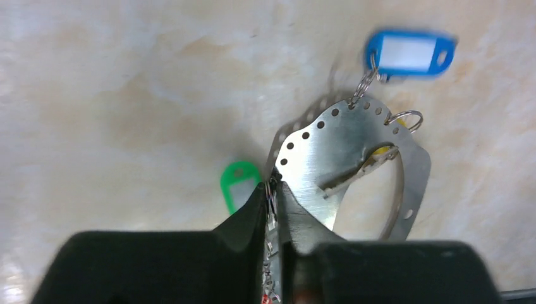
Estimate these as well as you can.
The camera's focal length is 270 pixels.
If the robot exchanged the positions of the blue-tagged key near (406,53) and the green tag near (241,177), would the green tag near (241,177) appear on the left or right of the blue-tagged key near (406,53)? right
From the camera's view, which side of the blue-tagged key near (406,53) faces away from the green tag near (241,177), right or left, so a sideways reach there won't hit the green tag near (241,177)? right
